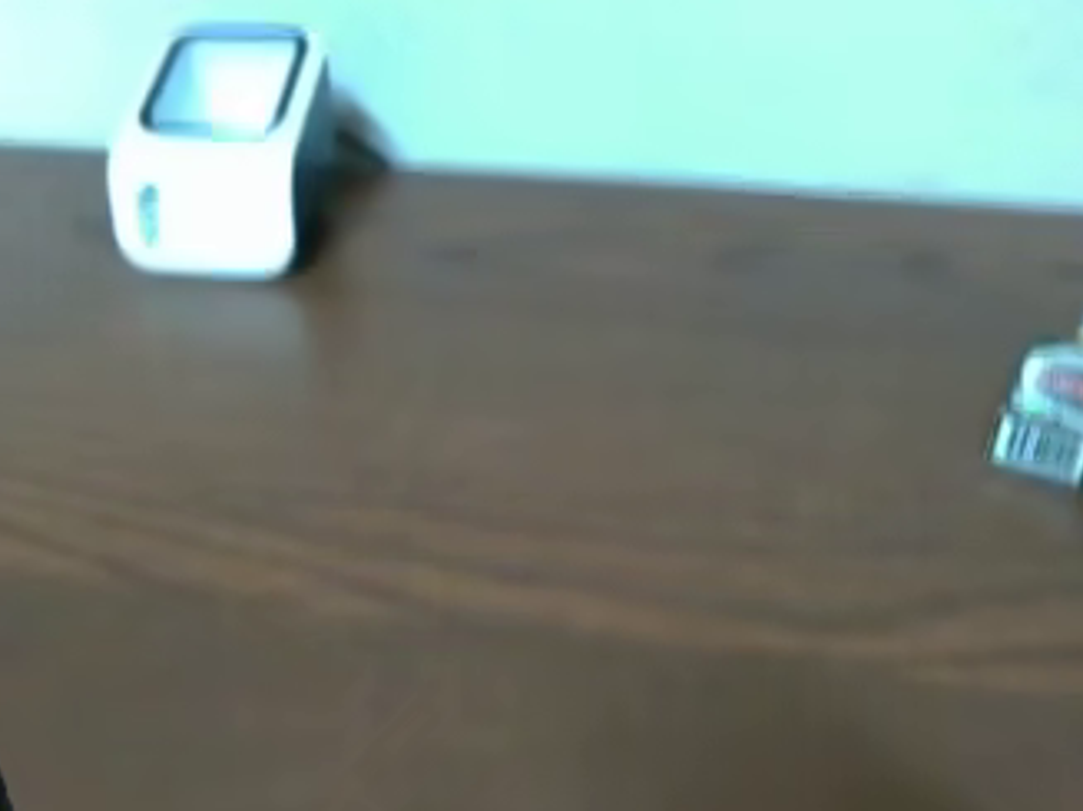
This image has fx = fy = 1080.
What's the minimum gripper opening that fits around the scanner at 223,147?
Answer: 8.9 centimetres
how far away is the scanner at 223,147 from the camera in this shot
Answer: 48.0 centimetres
